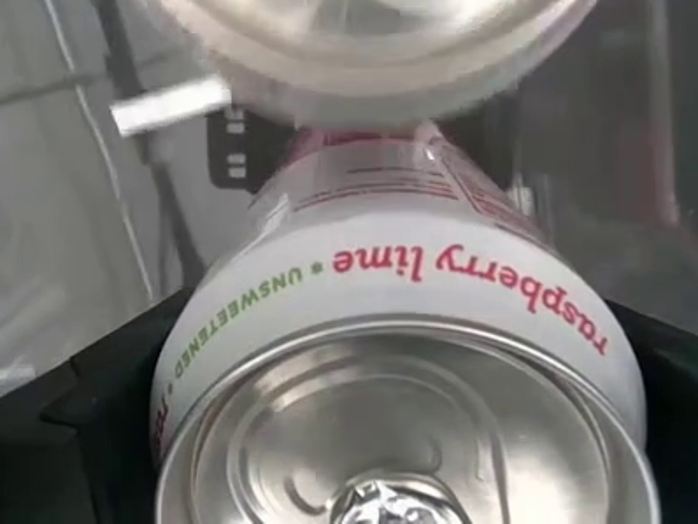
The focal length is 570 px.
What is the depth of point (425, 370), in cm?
6.6
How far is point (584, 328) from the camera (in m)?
0.07
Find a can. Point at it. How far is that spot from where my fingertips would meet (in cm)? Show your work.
Where the fingertips would meet: at (373, 309), depth ≈ 10.9 cm
Can: at (398, 368), depth ≈ 6.6 cm
Ahead = object depth - fingertip depth = 6.6 - 10.9 = -4.3 cm
Right of the fingertips ≈ -0.1 cm
Down from the fingertips ≈ 0.0 cm
Straight-line distance = √(ahead² + right² + down²) = √((-4.3)² + (-0.1)² + 0.0²) = 4.3 cm
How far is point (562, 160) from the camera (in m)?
0.18
